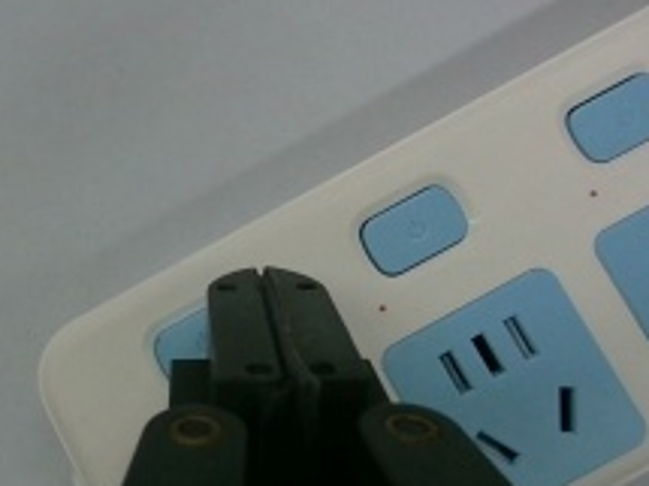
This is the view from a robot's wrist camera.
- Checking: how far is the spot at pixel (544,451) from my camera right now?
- About 12.1 cm.
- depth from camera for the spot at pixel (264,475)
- About 7.8 cm.
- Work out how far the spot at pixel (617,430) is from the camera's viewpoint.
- About 12.2 cm.
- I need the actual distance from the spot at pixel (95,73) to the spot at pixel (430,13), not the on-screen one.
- About 8.2 cm.
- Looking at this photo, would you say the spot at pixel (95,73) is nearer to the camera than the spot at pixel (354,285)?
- Nope.
